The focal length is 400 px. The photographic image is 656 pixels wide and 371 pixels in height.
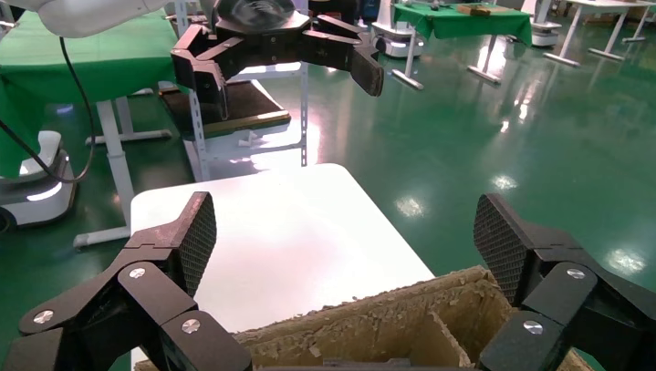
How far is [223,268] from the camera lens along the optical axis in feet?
2.710

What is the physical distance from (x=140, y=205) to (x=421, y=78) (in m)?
3.654

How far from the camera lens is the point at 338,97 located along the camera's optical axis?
3.545 m

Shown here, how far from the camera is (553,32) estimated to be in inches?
224.56

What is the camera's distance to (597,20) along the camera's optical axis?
6780mm

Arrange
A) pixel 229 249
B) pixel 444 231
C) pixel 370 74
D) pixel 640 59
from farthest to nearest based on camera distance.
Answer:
pixel 640 59, pixel 444 231, pixel 229 249, pixel 370 74

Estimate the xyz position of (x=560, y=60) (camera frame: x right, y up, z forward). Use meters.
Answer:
(2.858, 1.540, 4.899)

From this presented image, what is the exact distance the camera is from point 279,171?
1.141m

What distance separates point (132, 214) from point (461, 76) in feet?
13.215

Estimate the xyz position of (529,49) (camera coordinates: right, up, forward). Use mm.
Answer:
(2699, 1825, 5334)

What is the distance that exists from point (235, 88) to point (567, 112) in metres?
2.961

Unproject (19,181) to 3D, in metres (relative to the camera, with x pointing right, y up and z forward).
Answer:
(-1.293, 0.016, 1.622)

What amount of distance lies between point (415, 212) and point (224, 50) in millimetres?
2005

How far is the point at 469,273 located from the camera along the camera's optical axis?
1.550ft

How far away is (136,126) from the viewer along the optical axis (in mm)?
2594

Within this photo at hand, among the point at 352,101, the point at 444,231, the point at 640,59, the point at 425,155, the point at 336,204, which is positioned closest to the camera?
the point at 336,204

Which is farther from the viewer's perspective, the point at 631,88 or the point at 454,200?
the point at 631,88

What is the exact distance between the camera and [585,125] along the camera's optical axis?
131.00 inches

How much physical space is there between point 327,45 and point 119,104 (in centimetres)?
243.3

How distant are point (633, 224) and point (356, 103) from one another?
2.116m

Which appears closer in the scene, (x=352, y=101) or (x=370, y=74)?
(x=370, y=74)

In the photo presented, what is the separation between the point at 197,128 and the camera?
1575 millimetres
